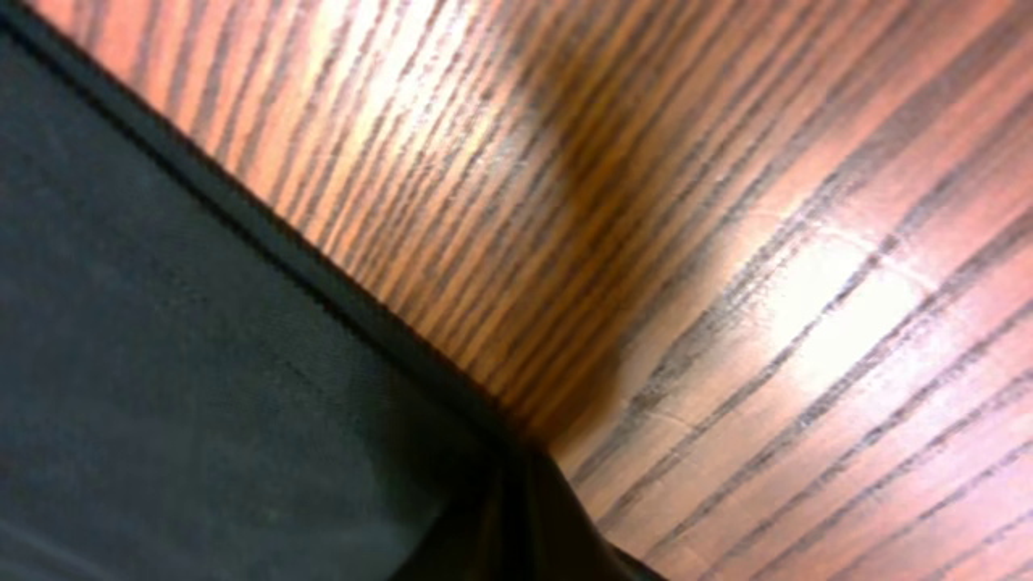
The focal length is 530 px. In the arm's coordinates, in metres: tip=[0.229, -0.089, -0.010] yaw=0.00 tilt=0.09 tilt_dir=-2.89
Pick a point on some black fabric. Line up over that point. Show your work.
Black fabric: at (249, 441)
Where the gripper would land: (511, 478)
Offset right in the picture ≈ -0.050 m
Offset up in the picture ≈ 0.003 m
Picture right, in the arm's axes = (cos(yaw), sin(yaw)) = (cos(0.00), sin(0.00)) = (1.000, 0.000)
Picture up, in the arm's axes = (-sin(yaw), cos(yaw)) = (0.000, 1.000)
Move = offset right * picture right + offset up * picture up = -0.050 * (1.000, 0.000) + 0.003 * (0.000, 1.000) = (-0.050, 0.003) m
New position = tip + move = (0.229, -0.089) + (-0.050, 0.003) = (0.179, -0.086) m
Distance to move = sqrt((-0.050)^2 + 0.003^2) = 0.050 m
Lined up before the move (within 0.02 m)? 0.050 >= 0.02, so no
